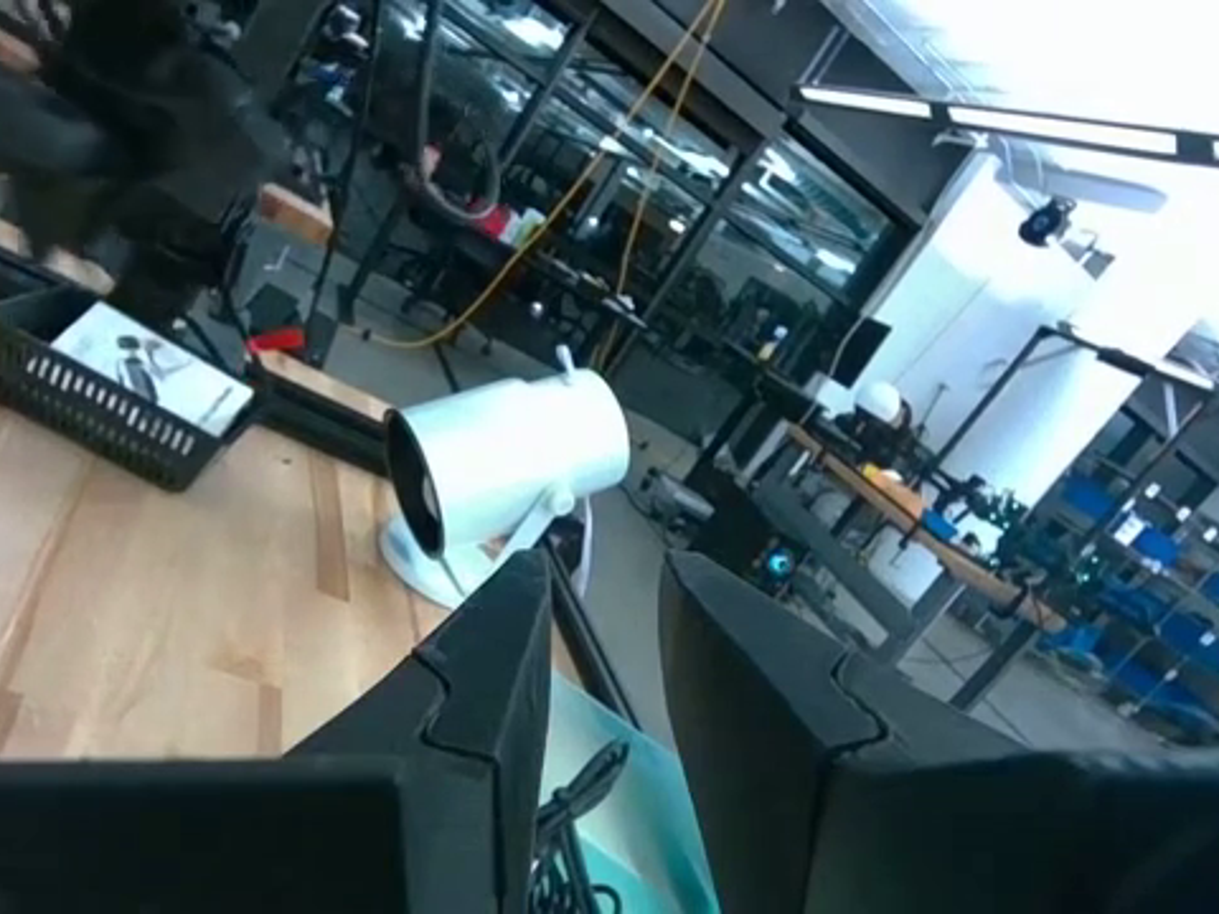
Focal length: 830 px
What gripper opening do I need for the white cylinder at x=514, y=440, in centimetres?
9.0 centimetres

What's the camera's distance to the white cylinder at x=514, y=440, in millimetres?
549 millimetres

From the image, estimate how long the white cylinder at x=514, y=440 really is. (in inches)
6.7 inches

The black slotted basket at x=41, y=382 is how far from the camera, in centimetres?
46.9 centimetres

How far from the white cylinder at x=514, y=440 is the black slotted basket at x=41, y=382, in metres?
0.281 metres

